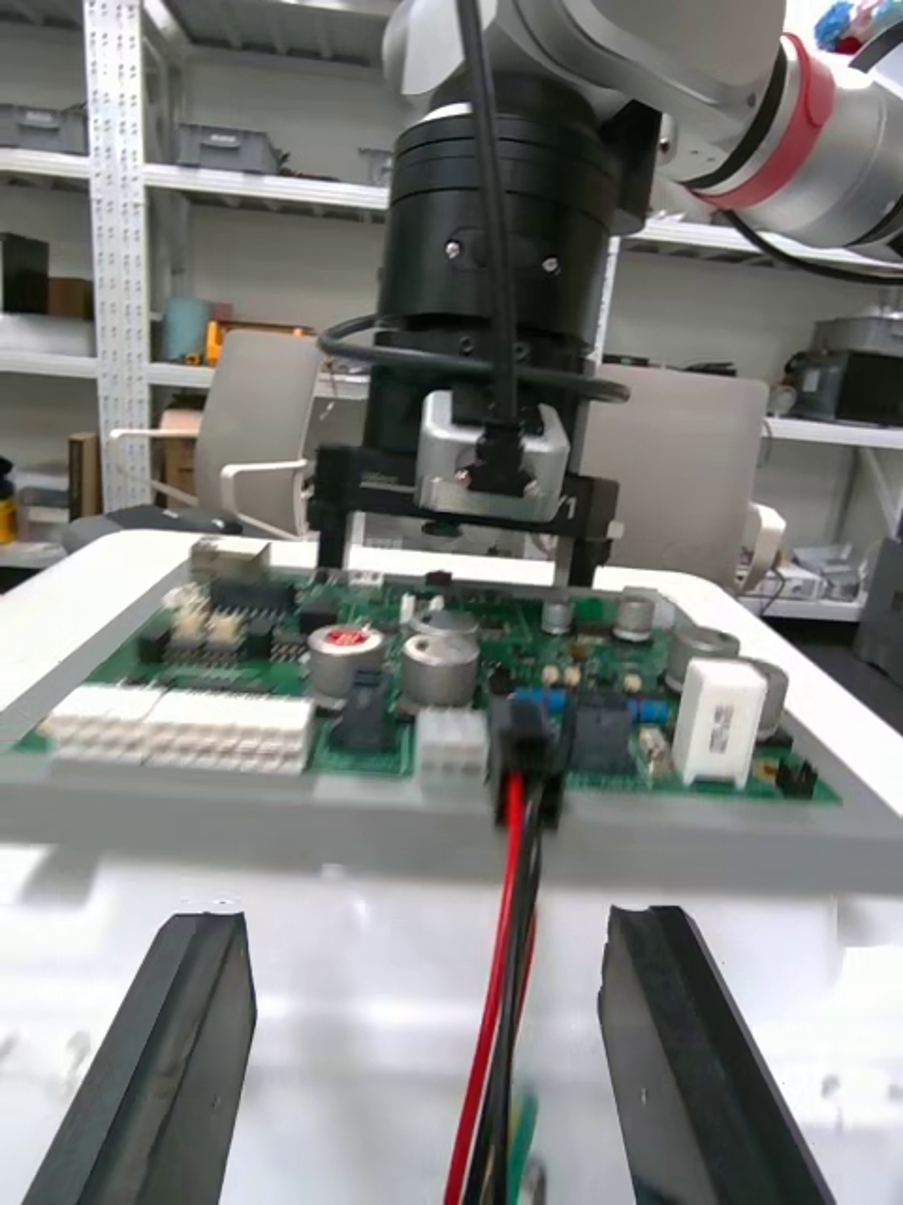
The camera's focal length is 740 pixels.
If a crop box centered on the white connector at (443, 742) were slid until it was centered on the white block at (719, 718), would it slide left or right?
right
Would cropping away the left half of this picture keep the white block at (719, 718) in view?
yes
